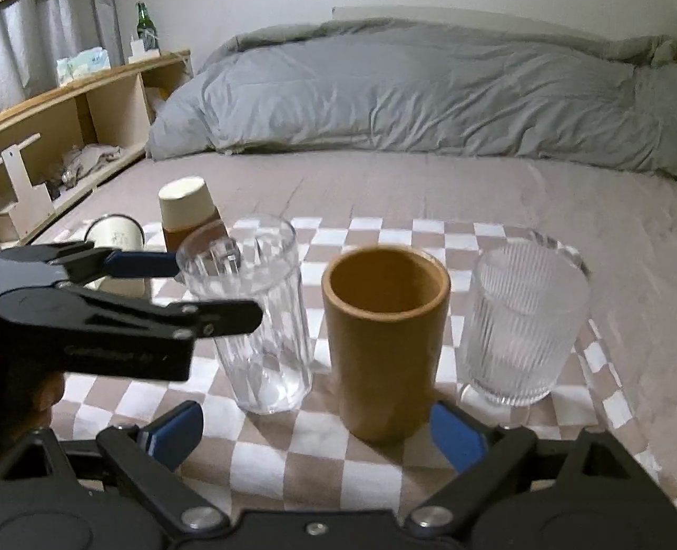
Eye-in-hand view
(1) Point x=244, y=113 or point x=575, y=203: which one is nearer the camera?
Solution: Point x=575, y=203
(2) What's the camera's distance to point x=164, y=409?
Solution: Approx. 28.5cm
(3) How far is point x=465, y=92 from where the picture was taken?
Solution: Approx. 94.7cm
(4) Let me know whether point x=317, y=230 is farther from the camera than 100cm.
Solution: Nope
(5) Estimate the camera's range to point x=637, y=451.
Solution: Approx. 26.2cm
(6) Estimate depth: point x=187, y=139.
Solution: Approx. 102.5cm
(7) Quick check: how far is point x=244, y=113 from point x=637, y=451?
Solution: Approx. 109.3cm
